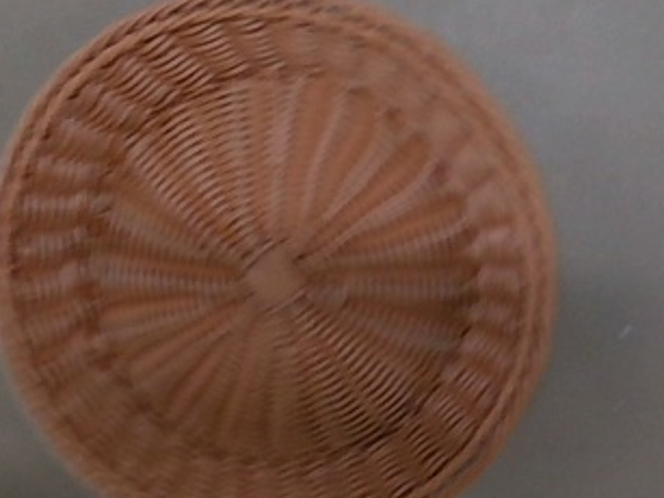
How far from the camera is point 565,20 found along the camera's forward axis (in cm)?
44.5

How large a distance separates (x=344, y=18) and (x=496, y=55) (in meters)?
0.092

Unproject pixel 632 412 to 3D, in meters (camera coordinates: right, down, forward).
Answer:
(0.169, 0.092, 0.468)

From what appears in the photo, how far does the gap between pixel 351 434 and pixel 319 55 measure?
0.677ft

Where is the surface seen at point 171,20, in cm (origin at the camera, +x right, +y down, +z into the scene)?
(-7.7, -10.9, 41.3)

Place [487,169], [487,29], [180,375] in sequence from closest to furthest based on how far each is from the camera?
1. [487,169]
2. [487,29]
3. [180,375]

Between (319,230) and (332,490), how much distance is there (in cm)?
14.3

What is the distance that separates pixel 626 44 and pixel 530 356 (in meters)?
0.170

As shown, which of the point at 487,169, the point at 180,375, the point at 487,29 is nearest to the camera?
the point at 487,169

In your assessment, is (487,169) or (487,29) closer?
(487,169)

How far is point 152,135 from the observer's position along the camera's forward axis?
46.4 centimetres

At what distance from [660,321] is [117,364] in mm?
307

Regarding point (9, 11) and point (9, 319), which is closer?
point (9, 319)

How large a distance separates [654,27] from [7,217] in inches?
13.68

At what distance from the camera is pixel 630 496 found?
47.4cm

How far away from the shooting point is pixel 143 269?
47.7 centimetres

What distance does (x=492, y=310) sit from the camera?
438 millimetres

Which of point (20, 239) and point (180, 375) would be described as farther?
point (180, 375)

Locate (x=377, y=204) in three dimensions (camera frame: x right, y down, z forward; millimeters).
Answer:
(25, -23, 458)

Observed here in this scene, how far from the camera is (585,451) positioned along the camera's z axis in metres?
0.473

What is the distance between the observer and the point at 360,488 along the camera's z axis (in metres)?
0.447

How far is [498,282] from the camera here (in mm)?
434

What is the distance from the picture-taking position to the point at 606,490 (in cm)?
47.5
